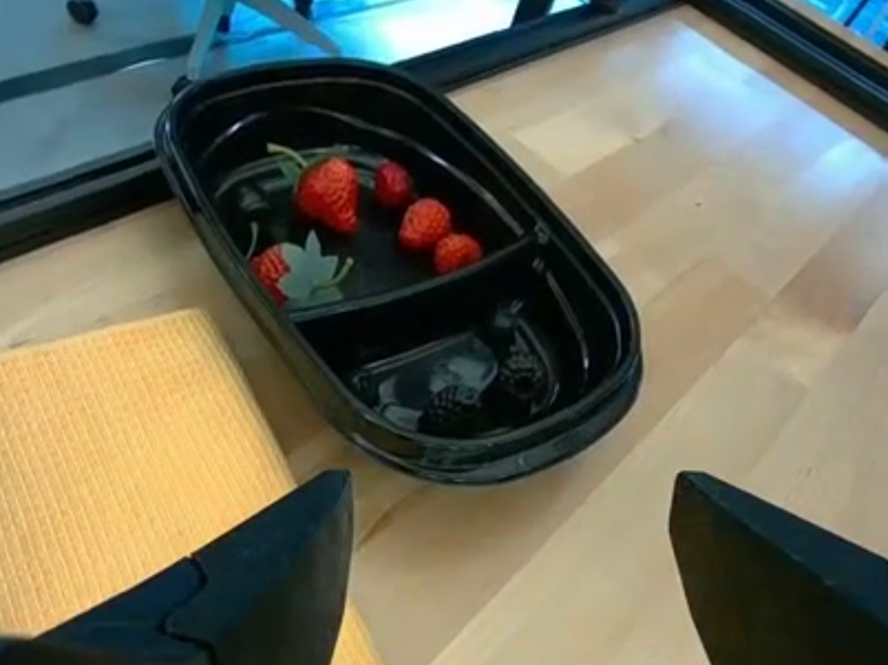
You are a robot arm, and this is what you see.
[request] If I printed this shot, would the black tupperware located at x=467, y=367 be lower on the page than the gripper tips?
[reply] No.
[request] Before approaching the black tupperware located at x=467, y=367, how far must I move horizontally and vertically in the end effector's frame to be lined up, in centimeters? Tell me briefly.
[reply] Shift 0.4 cm right and 4.8 cm down.
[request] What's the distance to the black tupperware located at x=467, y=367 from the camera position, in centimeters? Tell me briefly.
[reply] It's 31.6 cm away.
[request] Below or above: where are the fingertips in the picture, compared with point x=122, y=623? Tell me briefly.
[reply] In the picture, the fingertips are above point x=122, y=623.
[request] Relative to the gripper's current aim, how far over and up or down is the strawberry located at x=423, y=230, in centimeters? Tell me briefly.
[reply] 1.6 cm left and 0.3 cm up.
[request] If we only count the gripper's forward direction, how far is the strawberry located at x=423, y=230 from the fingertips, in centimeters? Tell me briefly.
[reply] 26.4 cm from the fingertips.
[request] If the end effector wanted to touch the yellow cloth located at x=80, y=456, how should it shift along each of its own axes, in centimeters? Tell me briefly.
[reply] Shift 12.4 cm left, 4.6 cm down and 11.0 cm forward.
